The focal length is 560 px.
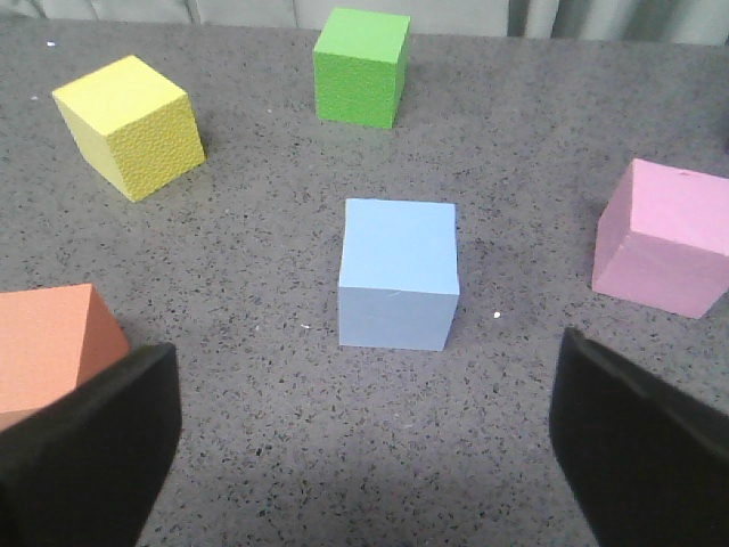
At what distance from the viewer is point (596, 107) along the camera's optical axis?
1.494 ft

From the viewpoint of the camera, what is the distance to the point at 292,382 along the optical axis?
30.5cm

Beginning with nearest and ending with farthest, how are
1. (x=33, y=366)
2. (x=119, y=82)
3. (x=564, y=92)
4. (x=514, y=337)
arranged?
1. (x=33, y=366)
2. (x=514, y=337)
3. (x=119, y=82)
4. (x=564, y=92)

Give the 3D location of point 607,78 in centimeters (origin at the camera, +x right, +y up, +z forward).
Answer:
(20.7, 14.5, 48.1)

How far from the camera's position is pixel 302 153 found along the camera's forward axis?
41.6cm

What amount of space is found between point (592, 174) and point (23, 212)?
1.294 ft

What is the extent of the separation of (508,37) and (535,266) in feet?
0.872

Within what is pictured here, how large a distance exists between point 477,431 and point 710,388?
0.132 m

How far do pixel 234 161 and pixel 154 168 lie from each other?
57 millimetres

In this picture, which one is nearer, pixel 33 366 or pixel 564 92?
pixel 33 366

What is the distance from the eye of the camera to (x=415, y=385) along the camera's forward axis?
12.00 inches

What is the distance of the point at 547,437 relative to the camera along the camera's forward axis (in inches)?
11.39

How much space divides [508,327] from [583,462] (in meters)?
0.243

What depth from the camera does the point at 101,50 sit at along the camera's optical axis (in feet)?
1.603

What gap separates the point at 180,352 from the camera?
31.4 cm

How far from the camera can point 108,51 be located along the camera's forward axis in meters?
0.488

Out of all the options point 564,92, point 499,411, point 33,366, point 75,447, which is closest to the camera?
point 75,447

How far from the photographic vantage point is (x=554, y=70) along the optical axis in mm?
487

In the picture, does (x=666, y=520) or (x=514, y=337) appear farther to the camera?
(x=514, y=337)

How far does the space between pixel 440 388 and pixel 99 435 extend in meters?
0.248

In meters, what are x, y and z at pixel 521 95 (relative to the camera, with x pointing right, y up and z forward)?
(0.129, 0.127, 0.464)

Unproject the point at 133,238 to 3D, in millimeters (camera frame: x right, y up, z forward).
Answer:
(-149, 6, 362)
